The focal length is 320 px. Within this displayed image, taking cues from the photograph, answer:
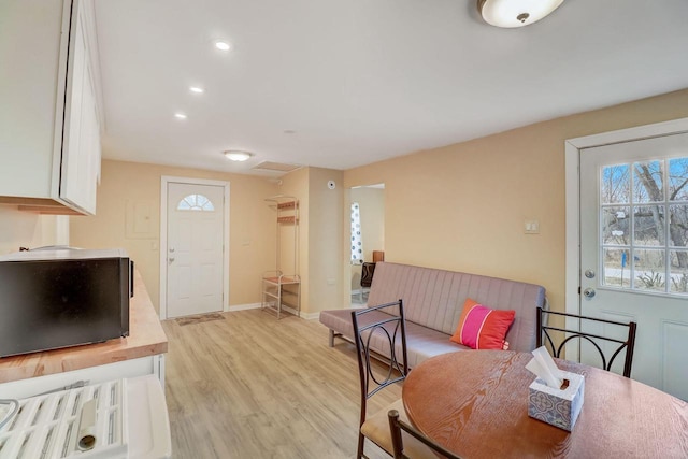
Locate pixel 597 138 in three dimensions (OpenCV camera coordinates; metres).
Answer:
(1.95, -0.70, 2.46)

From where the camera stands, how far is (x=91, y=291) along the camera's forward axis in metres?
1.26

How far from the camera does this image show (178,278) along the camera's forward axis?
4949 mm

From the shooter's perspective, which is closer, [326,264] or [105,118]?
[105,118]

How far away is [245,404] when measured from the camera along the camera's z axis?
2514 millimetres

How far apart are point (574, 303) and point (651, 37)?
1.86 m

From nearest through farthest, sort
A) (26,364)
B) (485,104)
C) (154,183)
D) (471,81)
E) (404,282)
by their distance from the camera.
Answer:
(26,364) < (471,81) < (485,104) < (404,282) < (154,183)

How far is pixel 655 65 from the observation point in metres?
1.83

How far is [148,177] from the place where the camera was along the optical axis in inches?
186

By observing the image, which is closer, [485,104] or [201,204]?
[485,104]

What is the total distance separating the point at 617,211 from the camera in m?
2.41

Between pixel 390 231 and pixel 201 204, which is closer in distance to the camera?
pixel 390 231

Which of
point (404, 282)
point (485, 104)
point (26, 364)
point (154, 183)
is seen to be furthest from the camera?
point (154, 183)

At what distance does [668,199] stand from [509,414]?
213cm

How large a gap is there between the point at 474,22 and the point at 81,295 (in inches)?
80.4

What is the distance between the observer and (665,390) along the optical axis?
2.20m

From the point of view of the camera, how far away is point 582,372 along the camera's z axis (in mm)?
1468

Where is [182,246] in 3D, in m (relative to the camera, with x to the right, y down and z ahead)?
(-2.52, 0.27, 4.97)

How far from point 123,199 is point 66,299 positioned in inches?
157

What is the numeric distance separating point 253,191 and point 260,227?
636 millimetres

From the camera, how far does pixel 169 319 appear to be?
480cm

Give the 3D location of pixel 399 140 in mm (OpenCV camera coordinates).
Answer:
(593, -956, 3416)

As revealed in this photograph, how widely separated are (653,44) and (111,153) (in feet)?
16.9
